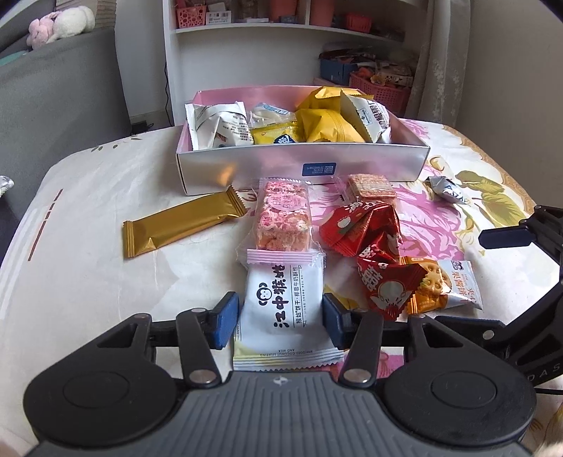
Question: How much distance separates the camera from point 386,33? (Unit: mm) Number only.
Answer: 795

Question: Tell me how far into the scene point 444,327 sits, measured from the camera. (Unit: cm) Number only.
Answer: 8.0

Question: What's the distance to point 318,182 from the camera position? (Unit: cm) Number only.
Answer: 24.4

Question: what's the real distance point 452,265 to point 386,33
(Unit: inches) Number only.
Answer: 45.0

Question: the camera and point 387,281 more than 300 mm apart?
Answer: no

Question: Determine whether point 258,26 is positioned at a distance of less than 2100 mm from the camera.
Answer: yes

